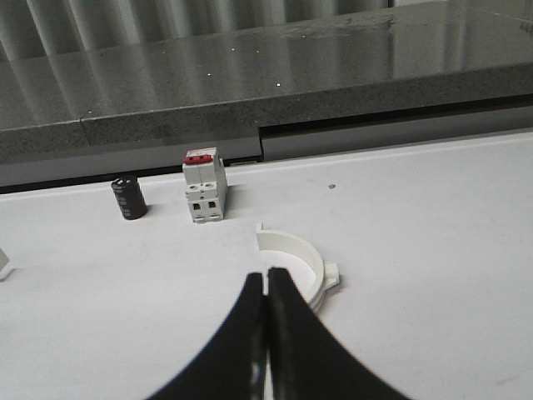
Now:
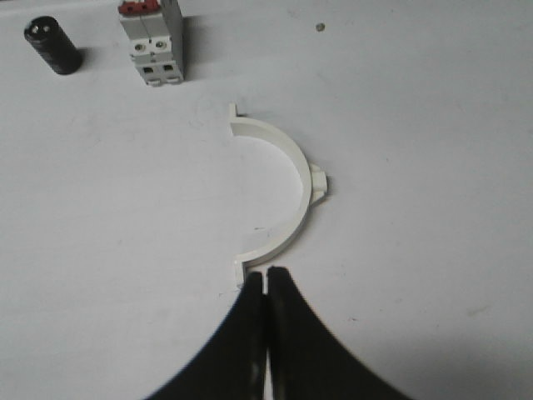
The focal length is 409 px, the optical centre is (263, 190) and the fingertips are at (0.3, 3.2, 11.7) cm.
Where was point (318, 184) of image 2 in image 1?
[330, 272]
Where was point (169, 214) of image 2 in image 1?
[196, 304]
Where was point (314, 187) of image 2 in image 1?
[326, 274]
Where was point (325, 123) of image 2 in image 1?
[337, 240]
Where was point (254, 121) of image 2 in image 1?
[276, 231]
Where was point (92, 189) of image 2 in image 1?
[134, 288]
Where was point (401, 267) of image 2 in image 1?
[415, 341]
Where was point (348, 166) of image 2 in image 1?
[359, 267]
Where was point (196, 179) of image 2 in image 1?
[224, 279]
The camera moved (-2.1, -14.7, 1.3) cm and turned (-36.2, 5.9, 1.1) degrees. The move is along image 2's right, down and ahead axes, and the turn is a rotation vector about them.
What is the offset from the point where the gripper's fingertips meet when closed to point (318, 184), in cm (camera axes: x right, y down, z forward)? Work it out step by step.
In image 1: (330, 272)
Lens distortion: small
Corrected for the turn = (330, 272) rotated by (36.2, -5.9, -1.1) degrees = (288, 0)
Parallax in y = 0 - 184 = -184 px
Pixels from centre = 0 - 190 = -190 px
Depth = (focal length * move down - pixels from centre * move ahead) / parallax = (409 * (-14.7) - (-190) * 1.3) / (-184) = (-6012.3 - (-247)) / (-184) = -5765.3 / (-184) = 31.3 cm
Right of the camera = (x - centre x) * depth / focal length = (318 - 263) * 31.3 / 409 = 4.2 cm
Down from the camera = (y - centre y) * depth / focal length = (184 - 190) * 31.3 / 409 = -0.5 cm
From the fingertips = (right, down, depth) - fingertips = (4.2, -0.5, 31.3) - (0.3, 3.2, 11.7) = (3.9, -3.7, 19.6) cm
Between the fingers? no
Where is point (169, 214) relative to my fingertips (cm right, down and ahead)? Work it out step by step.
In image 1: (196, 304)
Lens distortion: small
Corrected for the turn = (196, 304) rotated by (36.2, -5.9, -1.1) degrees = (148, 37)
Parallax in y = 37 - 214 = -177 px
Pixels from centre = 37 - 190 = -153 px
Depth = (focal length * move down - pixels from centre * move ahead) / parallax = (409 * (-14.7) - (-153) * 1.3) / (-177) = (-6012.3 - (-198.9)) / (-177) = -5813.4 / (-177) = 32.8 cm
Right of the camera = (x - centre x) * depth / focal length = (169 - 263) * 32.8 / 409 = -7.5 cm
Down from the camera = (y - centre y) * depth / focal length = (214 - 190) * 32.8 / 409 = 1.9 cm
From the fingertips = (right, down, depth) - fingertips = (-7.5, 1.9, 32.8) - (0.3, 3.2, 11.7) = (-7.8, -1.3, 21.1) cm
Between the fingers? no
